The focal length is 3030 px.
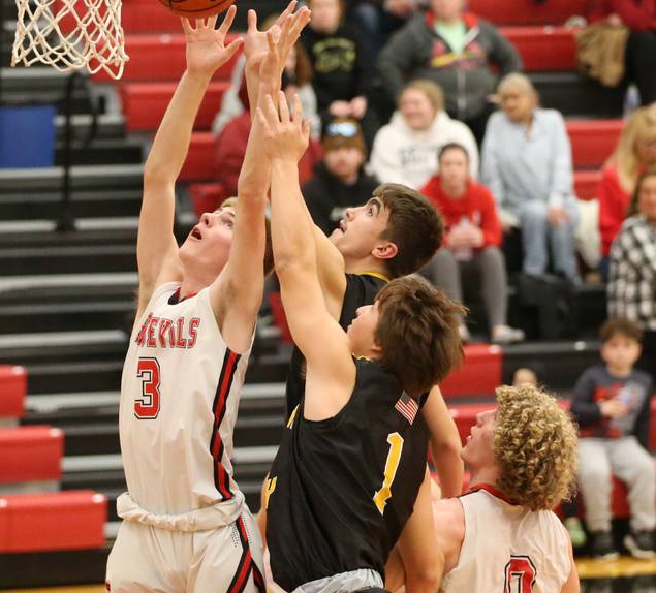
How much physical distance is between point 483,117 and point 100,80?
2372 mm

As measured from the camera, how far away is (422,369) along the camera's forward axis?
729 cm

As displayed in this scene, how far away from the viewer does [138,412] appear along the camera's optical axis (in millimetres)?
8007

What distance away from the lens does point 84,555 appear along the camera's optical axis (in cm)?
1404

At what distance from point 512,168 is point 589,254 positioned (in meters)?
0.83

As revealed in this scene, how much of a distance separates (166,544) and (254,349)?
7948 mm

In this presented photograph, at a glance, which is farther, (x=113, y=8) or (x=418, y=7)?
(x=418, y=7)

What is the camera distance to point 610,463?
592 inches

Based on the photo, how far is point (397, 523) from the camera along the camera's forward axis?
292 inches

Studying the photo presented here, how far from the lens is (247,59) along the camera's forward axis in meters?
7.88

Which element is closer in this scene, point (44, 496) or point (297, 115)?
point (297, 115)

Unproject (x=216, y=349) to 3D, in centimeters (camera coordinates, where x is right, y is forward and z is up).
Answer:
(-29, 797, -14)

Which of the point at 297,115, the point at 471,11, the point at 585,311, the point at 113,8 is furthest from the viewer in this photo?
the point at 471,11

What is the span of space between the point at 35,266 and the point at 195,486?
29.2ft

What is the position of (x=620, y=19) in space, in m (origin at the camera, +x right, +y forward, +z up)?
(1.85, 19.21, 1.76)

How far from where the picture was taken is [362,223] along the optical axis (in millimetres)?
8552

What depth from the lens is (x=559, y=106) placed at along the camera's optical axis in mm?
19803

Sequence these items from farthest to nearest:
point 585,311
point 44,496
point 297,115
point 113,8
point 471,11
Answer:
point 471,11
point 585,311
point 44,496
point 113,8
point 297,115

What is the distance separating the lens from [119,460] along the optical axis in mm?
15220

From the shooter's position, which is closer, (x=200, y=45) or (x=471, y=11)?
(x=200, y=45)

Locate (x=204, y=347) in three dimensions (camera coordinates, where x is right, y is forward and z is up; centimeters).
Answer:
(-33, 797, -13)

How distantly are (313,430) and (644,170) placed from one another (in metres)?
9.83

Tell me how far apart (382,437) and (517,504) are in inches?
20.6
